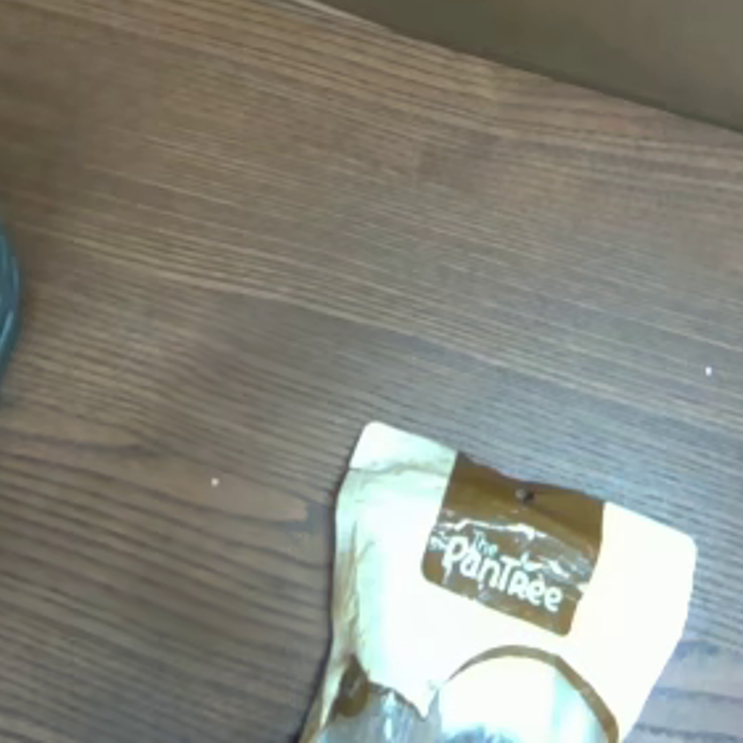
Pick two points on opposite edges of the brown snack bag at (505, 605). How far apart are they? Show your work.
Real size ≈ 14.8 cm
Opposite edges: (334, 581), (679, 630)
Size in the image = sqrt((679 - 334)^2 + (630 - 581)^2) = 348 px
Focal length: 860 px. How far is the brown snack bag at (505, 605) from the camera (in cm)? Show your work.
Depth = focal length * real size / size in the image = 860 * 14.8 / 348 = 36.6 cm
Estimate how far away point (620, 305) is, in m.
0.426
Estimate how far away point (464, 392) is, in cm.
40.9
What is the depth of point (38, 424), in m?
0.401
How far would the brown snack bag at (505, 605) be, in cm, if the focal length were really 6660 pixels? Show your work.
Depth = focal length * real size / size in the image = 6660 * 14.8 / 348 = 283.2 cm
